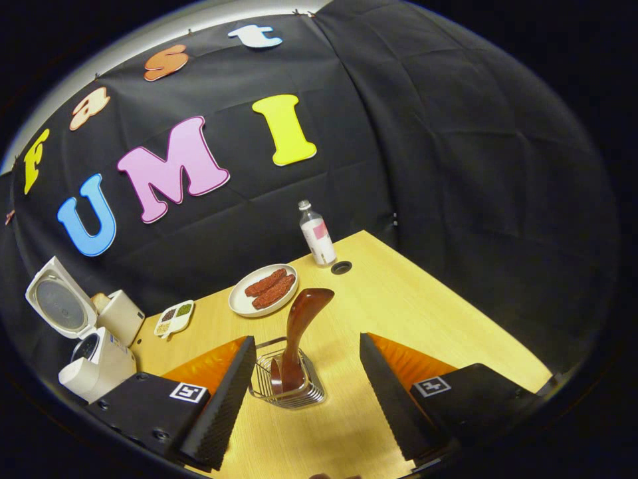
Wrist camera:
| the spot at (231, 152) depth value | 60 centimeters |
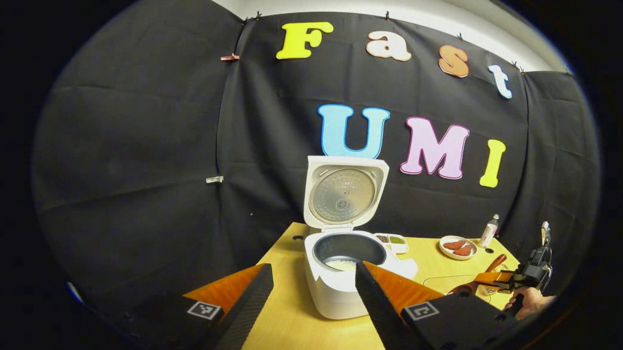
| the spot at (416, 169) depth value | 82 centimeters |
